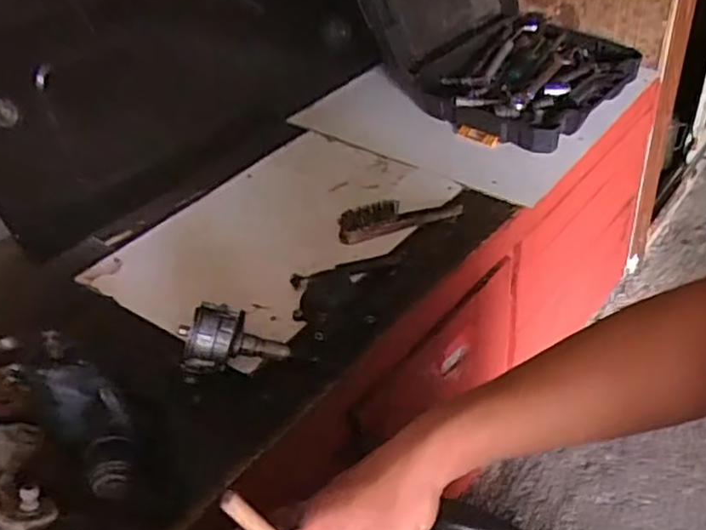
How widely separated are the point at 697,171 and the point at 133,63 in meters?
1.792

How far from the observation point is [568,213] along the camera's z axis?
1349mm

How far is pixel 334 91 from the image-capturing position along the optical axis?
1.414 metres

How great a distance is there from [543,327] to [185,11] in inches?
39.46

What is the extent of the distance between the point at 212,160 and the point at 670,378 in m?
1.106

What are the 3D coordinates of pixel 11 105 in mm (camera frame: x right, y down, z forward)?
(-434, -201, 1031)

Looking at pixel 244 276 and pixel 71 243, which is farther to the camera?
pixel 71 243

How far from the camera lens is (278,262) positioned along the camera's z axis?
1060mm

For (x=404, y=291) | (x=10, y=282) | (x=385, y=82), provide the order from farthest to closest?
(x=385, y=82), (x=10, y=282), (x=404, y=291)

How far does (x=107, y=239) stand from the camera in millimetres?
1175

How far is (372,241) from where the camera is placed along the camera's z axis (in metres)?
1.078

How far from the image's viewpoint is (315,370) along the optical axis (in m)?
0.892

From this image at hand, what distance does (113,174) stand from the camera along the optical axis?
1196 millimetres

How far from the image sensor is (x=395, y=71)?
1410 mm

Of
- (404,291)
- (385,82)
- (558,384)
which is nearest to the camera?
(558,384)

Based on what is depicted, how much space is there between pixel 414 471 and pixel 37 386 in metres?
0.565

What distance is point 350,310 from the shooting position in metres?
0.923

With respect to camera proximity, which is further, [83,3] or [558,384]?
[83,3]

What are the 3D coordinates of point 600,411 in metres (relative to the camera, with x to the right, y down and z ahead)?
(0.154, 0.091, 0.369)

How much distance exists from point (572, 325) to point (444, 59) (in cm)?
75.4

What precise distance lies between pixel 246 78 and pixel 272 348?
644mm

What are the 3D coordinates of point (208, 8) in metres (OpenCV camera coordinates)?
(-0.222, -0.429, 1.262)

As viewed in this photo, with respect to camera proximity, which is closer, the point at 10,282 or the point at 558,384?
the point at 558,384
